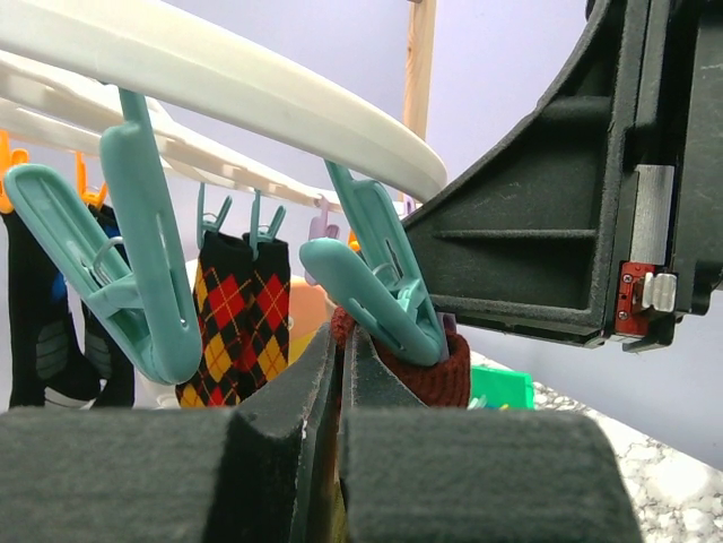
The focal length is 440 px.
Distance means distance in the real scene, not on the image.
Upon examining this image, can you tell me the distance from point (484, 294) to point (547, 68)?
0.744 meters

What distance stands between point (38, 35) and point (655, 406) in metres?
0.859

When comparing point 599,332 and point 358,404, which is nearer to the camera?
point 358,404

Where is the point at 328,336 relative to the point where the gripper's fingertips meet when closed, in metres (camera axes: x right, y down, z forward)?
(-0.004, -0.002, -0.021)

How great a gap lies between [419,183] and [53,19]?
92mm

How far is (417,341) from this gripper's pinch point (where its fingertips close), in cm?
3.0

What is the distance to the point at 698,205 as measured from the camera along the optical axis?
10.6 centimetres

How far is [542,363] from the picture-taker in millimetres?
839

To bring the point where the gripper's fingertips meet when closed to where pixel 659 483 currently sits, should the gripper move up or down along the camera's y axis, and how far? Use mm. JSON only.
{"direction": "down", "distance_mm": 261}

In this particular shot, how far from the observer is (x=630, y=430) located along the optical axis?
2.278 feet

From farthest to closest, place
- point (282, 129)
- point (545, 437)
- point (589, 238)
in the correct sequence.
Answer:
point (589, 238) > point (282, 129) > point (545, 437)

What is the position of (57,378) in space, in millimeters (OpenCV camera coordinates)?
(-318, 104, 451)

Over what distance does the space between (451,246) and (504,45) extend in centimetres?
78.1

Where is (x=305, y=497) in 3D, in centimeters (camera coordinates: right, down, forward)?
(-0.8, 2.9, 5.8)

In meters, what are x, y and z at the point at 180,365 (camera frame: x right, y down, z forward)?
(-0.046, 0.022, 0.110)

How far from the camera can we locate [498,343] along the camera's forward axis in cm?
90.2

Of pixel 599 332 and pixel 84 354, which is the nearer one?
pixel 599 332

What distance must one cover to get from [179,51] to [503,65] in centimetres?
82.6

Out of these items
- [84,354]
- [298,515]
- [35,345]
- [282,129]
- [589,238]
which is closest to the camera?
[298,515]

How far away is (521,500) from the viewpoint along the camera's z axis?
2.9 cm

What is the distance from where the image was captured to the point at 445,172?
0.146 m

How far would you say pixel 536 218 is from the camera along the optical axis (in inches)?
5.08

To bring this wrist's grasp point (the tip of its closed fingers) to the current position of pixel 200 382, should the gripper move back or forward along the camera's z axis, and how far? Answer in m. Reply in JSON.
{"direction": "forward", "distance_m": 0.310}

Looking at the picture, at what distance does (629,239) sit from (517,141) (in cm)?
4.2

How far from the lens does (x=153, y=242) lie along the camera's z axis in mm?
95

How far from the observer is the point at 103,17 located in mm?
78

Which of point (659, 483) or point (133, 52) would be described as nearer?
point (133, 52)
